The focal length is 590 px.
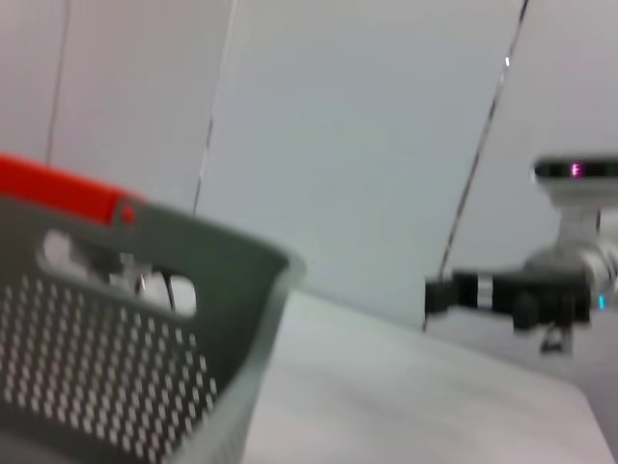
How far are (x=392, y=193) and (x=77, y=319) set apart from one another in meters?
0.541

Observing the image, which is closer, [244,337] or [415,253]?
[244,337]

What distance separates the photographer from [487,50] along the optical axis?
2.541 ft

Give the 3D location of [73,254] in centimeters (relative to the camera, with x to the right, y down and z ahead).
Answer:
(-19.6, 1.6, 50.7)

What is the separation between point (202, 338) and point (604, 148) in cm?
61.8

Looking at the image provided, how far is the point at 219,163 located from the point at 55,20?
416 millimetres

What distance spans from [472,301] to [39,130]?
0.390m

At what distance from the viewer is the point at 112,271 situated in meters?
0.506

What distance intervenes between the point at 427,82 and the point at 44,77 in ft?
1.617

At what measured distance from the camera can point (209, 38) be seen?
2.660ft

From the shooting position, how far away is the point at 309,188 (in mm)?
872

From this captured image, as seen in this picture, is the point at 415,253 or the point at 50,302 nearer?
the point at 50,302

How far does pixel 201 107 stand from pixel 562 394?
2.034 ft

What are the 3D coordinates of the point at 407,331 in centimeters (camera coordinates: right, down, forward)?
(15.0, 13.6, 84.3)

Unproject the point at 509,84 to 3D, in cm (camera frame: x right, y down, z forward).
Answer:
(26.9, -19.8, 77.3)

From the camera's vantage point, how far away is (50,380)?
1.298ft

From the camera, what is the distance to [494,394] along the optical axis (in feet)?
2.326

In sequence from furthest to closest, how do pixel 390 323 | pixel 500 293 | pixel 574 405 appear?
pixel 390 323
pixel 574 405
pixel 500 293

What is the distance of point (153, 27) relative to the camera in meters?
0.660

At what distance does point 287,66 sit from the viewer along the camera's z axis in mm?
852

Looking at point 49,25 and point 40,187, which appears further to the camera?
point 49,25

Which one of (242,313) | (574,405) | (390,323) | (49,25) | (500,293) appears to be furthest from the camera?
(390,323)

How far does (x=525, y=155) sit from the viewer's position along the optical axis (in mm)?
782
